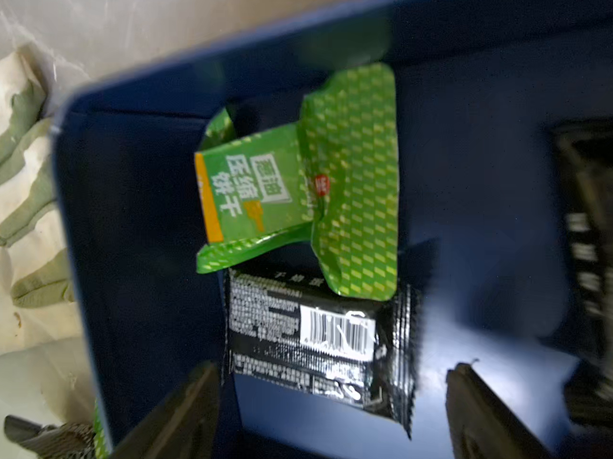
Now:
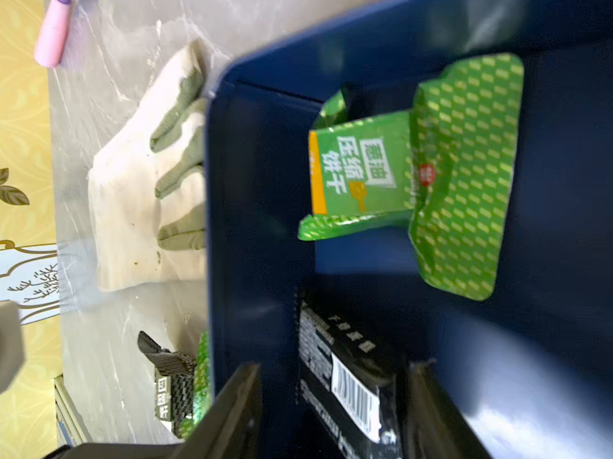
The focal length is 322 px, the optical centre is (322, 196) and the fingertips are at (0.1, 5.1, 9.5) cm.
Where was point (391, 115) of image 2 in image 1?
[279, 129]
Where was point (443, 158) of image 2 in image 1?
[336, 166]
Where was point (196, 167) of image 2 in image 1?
[52, 205]
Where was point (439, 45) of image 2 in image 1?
[318, 62]
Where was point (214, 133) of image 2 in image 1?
[66, 173]
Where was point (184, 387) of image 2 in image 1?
out of view
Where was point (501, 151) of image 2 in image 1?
[386, 154]
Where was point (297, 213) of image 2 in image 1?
[192, 244]
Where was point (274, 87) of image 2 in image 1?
[143, 109]
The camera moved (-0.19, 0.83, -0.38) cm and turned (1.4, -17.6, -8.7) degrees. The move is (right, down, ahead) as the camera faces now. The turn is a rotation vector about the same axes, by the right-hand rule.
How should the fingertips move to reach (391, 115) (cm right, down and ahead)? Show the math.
Same point in image 1: (279, 129)
Lens distortion: small
Without the rotation = (279, 129) rotated by (-1.4, 17.6, 8.7) degrees = (389, 138)
Disparity in y = 138 − 115 = 23 px
Pixels from centre = 138 − 196 = -58 px
Depth = (focal length × move down − pixels from centre × move ahead) / disparity = (322 × 0.83 − (-58) × (-0.38)) / 23 = (267.26 − 22.04) / 23 = 245.22 / 23 = 10.7 cm
Right of the camera ≈ 2.3 cm
Down from the camera ≈ -2.5 cm
Offset = (right, down, depth) − fingertips = (2.3, -2.5, 10.7) − (0.1, 5.1, 9.5) = (2.2, -7.6, 1.2) cm
Between the fingers? no
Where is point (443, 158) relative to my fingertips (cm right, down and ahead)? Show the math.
Same point in image 1: (336, 166)
Lens distortion: small
Without the rotation = (336, 166) rotated by (-1.4, 17.6, 8.7) degrees = (443, 183)
Disparity in y = 183 − 158 = 25 px
Pixels from centre = 183 − 196 = -13 px
Depth = (focal length × move down − pixels from centre × move ahead) / disparity = (322 × 0.83 − (-13) × (-0.38)) / 25 = (267.26 − 4.94) / 25 = 262.32 / 25 = 10.5 cm
Right of the camera = (x − centre x) × depth / focal length = (443 − 322) × 10.5 / 322 = 3.9 cm
Down from the camera = (y − centre y) × depth / focal length = (158 − 196) × 10.5 / 322 = -1.2 cm
Offset = (right, down, depth) − fingertips = (3.9, -1.2, 10.5) − (0.1, 5.1, 9.5) = (3.8, -6.3, 1.0) cm
Between the fingers? no
